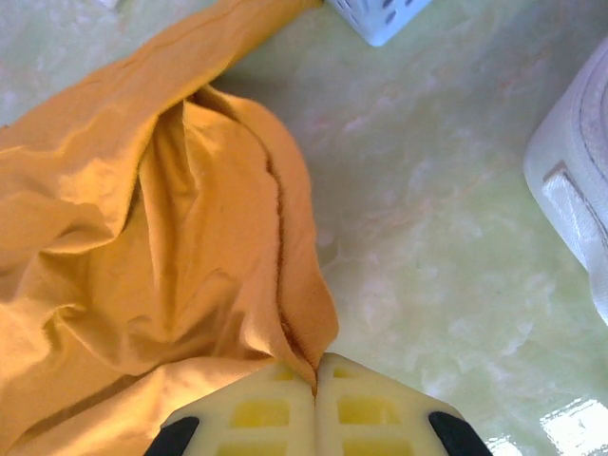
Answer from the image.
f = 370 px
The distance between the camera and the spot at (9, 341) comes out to 28 cm.
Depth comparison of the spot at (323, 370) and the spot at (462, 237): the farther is the spot at (462, 237).
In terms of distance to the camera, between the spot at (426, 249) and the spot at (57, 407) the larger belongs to the spot at (57, 407).
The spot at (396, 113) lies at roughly 23 cm from the camera.
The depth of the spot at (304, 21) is 26 cm.
